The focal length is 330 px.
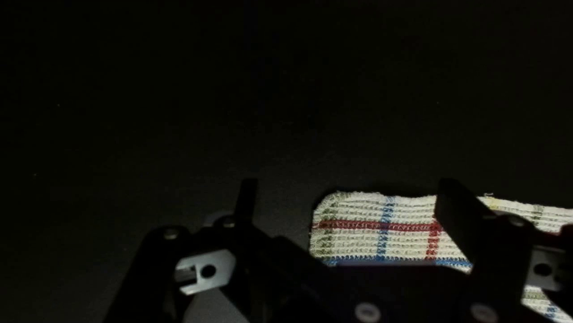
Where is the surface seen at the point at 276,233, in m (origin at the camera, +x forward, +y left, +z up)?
(0.244, 0.009, -0.053)

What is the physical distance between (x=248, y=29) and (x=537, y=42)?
21.5 cm

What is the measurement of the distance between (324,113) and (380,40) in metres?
0.064

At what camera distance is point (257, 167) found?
23.3cm

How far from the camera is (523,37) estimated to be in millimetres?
244

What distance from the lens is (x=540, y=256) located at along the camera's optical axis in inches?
4.46

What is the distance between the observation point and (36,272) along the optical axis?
22.5 centimetres

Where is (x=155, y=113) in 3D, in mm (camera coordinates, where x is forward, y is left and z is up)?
(218, 89, 32)

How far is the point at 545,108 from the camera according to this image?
0.256 meters

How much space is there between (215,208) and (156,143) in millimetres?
60

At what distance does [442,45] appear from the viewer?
23.7 centimetres

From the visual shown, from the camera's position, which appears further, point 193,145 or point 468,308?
point 193,145

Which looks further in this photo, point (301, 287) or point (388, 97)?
point (388, 97)

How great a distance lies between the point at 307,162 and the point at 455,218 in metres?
0.115

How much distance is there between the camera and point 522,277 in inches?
3.29

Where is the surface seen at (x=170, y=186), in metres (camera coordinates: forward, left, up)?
(0.227, 0.082, -0.017)

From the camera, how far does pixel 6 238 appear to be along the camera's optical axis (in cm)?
21.9

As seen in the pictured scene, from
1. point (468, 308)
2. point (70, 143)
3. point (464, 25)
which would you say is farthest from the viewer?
point (464, 25)

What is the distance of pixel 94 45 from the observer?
0.208 meters

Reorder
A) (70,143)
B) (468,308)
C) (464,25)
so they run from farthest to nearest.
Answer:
1. (464,25)
2. (70,143)
3. (468,308)

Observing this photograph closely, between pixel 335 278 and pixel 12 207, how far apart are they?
0.236 metres

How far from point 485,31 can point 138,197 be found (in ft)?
0.901

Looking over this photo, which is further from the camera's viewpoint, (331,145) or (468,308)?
(331,145)
